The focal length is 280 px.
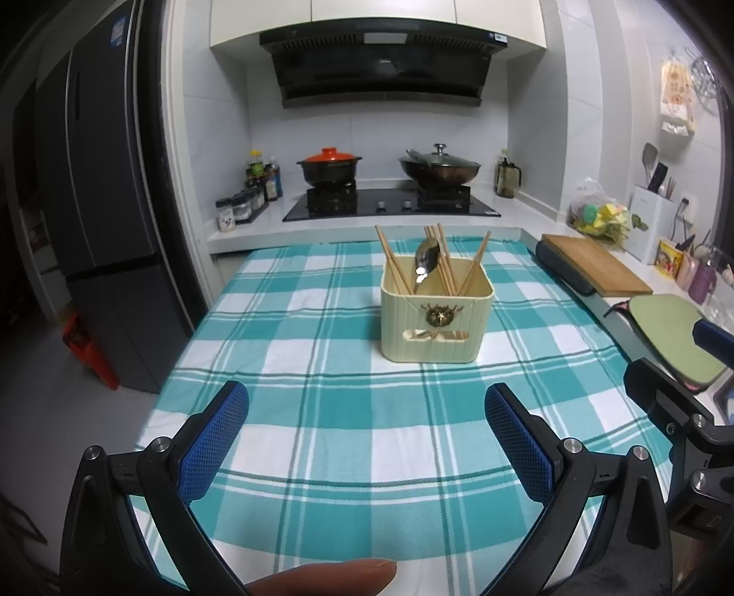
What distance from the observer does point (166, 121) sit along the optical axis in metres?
0.519

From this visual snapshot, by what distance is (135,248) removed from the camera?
742mm

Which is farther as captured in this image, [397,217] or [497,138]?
[497,138]

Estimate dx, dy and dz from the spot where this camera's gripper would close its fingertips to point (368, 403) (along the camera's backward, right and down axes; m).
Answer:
(-0.240, 0.006, 0.101)

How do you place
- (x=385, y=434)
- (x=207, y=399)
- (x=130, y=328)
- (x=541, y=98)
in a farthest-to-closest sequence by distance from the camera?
1. (x=130, y=328)
2. (x=541, y=98)
3. (x=207, y=399)
4. (x=385, y=434)

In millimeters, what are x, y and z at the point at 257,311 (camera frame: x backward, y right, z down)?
(-560, -223, 17)

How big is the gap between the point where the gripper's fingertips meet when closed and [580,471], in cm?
10.1

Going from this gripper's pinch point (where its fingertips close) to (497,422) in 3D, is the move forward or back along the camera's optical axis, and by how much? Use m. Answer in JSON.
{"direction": "back", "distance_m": 0.037}

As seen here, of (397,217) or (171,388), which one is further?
(397,217)

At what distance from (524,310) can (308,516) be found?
0.529 m

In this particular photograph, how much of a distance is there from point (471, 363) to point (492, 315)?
0.142 metres

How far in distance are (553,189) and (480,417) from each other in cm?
96.5

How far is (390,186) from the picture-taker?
1255 millimetres

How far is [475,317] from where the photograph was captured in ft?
1.215

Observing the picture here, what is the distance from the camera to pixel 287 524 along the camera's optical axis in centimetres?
22.7

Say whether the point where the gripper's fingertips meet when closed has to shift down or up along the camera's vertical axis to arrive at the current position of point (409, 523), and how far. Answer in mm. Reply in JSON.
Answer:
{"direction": "down", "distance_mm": 195}

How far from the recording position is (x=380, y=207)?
0.899 metres

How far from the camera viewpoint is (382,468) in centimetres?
28.7

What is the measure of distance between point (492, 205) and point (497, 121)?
20.43 inches

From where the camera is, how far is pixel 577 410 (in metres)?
0.312

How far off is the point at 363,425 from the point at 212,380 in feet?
0.838

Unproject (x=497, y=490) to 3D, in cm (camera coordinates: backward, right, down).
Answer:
(-24.5, 15.1, 21.3)

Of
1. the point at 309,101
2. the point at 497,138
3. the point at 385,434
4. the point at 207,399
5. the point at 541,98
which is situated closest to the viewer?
the point at 385,434

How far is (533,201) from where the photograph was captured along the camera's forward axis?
3.231 ft

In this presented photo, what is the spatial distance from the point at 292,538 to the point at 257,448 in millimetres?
130

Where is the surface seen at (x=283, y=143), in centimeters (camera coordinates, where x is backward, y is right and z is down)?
(-113.9, -38.1, -75.0)

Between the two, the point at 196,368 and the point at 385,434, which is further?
the point at 196,368
